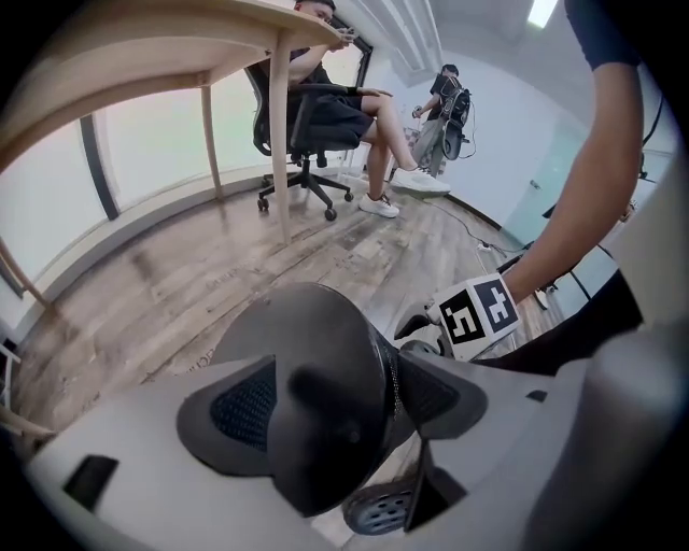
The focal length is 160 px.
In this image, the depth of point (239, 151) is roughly 1.027 m.
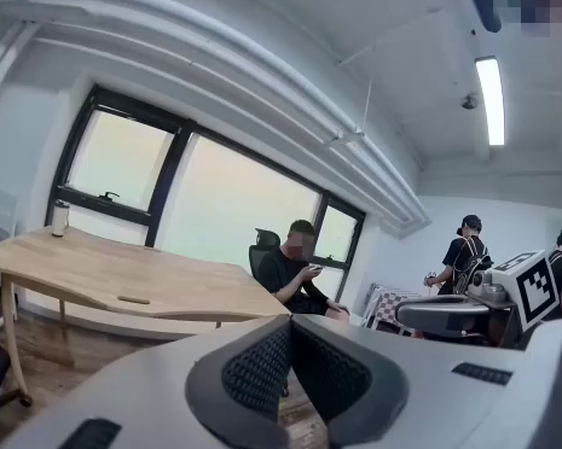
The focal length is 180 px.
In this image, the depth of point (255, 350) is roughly 0.074 m.
